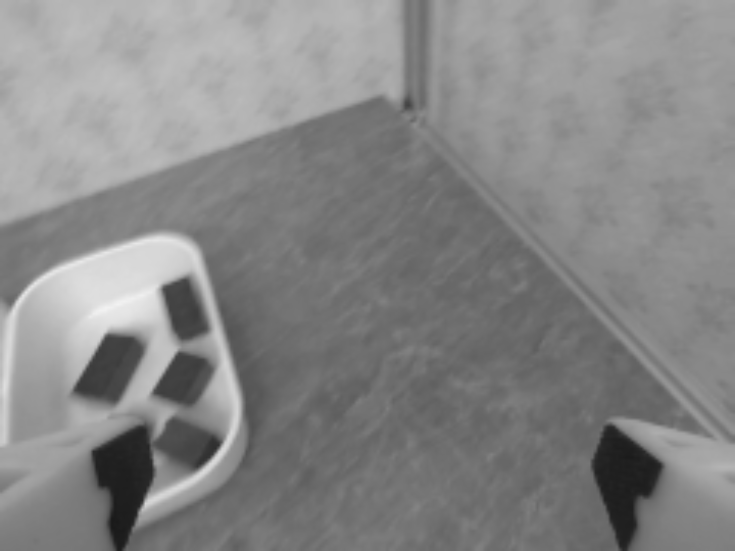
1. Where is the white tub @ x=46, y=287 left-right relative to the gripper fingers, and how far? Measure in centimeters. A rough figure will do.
30 centimeters left.
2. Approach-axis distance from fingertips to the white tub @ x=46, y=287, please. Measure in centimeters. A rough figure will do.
29 centimeters.
